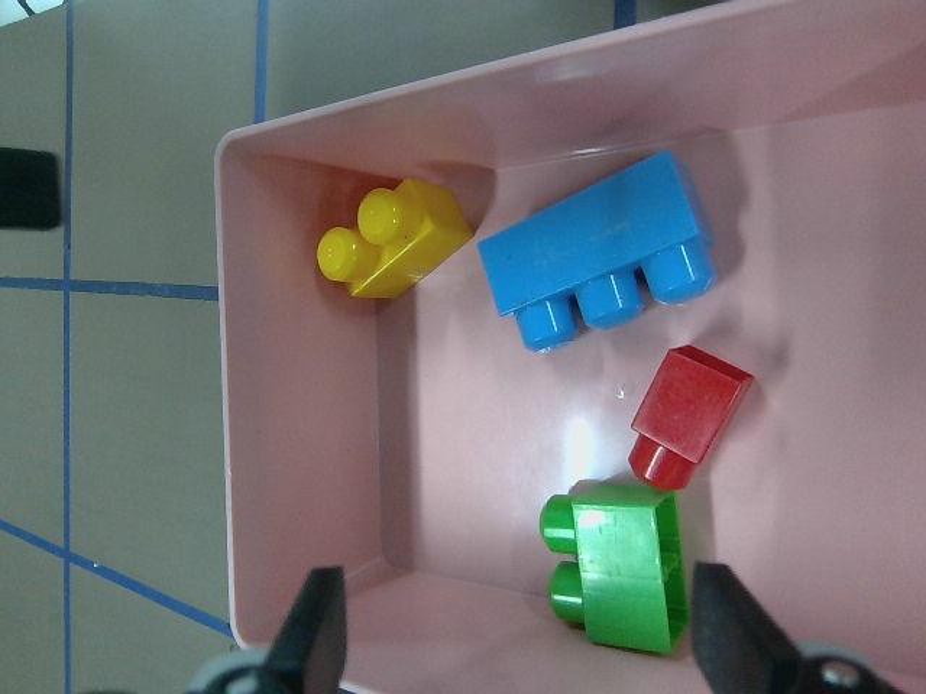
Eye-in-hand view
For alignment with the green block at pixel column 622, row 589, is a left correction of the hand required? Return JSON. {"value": false}
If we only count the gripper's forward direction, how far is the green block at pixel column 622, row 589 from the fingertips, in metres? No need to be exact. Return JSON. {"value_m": 0.12}
